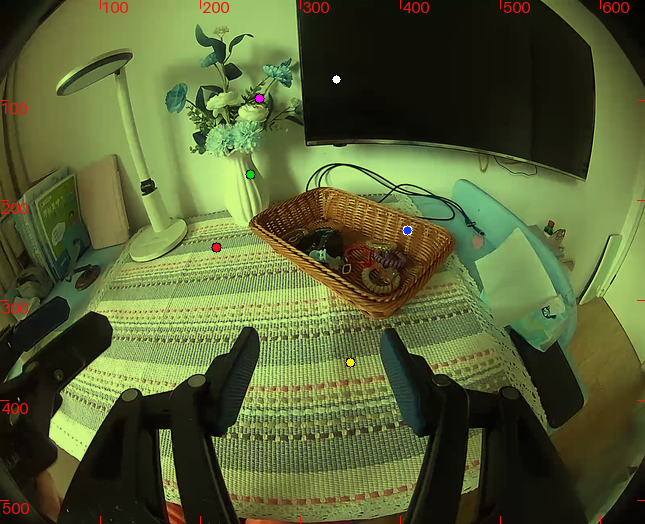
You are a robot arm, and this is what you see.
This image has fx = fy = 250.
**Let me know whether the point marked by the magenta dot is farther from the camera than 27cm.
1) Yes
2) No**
1)

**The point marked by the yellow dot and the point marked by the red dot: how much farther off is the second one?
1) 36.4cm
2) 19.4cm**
2)

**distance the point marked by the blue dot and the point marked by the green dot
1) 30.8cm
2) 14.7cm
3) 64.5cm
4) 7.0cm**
1)

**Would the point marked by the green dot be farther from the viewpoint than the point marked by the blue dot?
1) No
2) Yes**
2)

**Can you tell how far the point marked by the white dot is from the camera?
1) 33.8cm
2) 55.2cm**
1)

